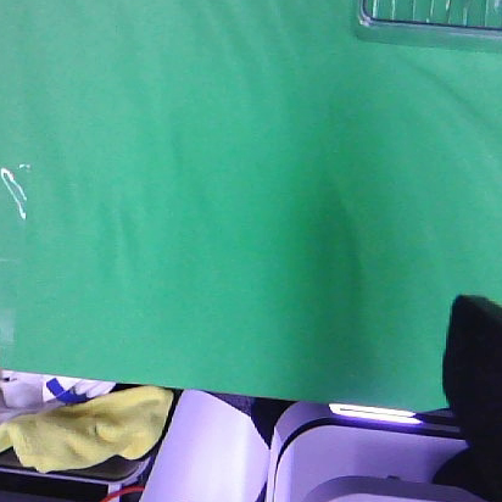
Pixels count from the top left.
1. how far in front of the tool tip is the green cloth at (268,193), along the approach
Close to 242 mm.
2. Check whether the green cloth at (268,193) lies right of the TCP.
Yes
